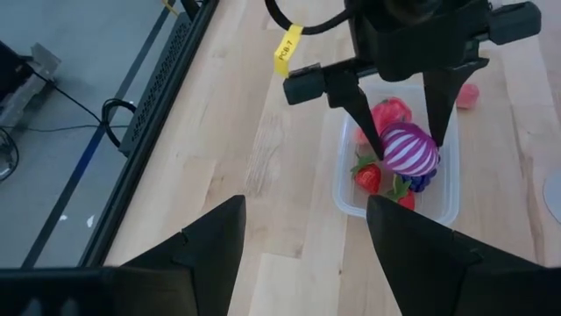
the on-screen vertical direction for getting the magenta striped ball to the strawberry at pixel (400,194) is down
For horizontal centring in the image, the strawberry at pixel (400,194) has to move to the left.
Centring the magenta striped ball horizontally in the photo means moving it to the left.
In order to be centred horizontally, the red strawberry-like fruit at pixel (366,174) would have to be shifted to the left.
